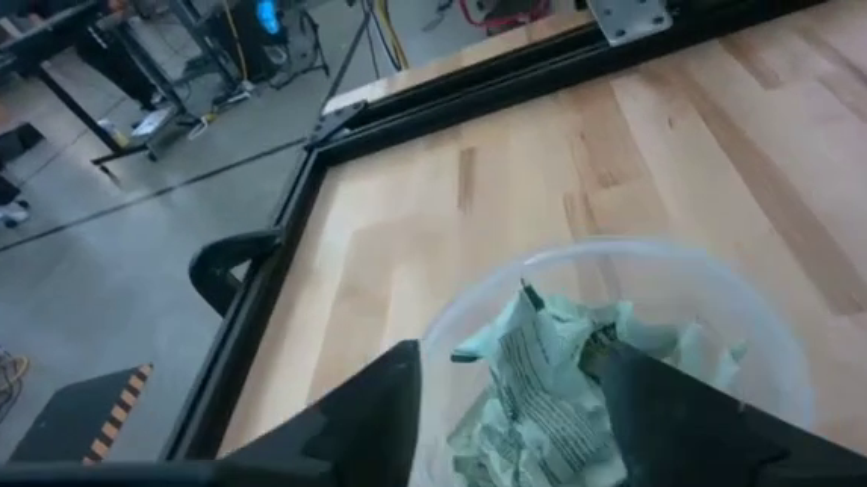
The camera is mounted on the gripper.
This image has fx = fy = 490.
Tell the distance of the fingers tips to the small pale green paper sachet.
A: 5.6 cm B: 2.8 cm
B
